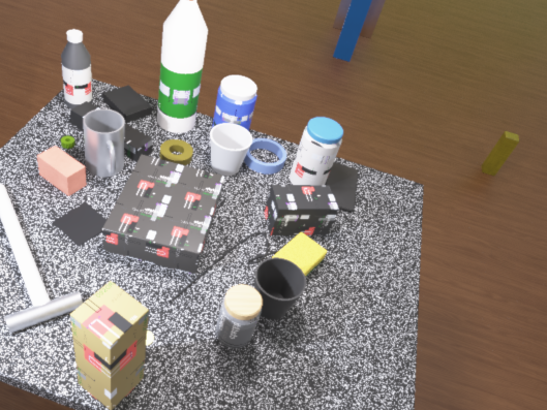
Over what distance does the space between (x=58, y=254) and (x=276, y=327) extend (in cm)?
39.2

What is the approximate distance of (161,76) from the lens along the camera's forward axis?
107.2cm

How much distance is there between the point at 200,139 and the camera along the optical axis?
1.152 metres

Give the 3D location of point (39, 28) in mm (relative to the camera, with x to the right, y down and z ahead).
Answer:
(-1192, -904, 2551)

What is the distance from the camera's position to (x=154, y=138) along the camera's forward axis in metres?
1.121

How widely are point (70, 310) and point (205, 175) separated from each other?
1.165 ft

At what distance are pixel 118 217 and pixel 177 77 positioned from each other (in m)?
0.345

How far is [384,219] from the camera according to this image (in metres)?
1.100

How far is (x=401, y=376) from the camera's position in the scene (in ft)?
2.782

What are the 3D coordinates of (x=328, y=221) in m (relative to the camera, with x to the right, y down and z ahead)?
(0.105, 0.032, 1.001)

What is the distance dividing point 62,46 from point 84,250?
1.954 metres

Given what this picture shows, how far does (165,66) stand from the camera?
41.11 inches

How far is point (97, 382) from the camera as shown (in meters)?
0.664

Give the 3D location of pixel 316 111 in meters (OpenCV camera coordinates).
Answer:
(0.211, -0.464, 2.555)

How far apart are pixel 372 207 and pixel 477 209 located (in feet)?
4.404

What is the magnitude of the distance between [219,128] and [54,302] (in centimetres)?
48.9

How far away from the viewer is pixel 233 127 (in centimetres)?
108.4

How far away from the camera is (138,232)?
85.3 centimetres
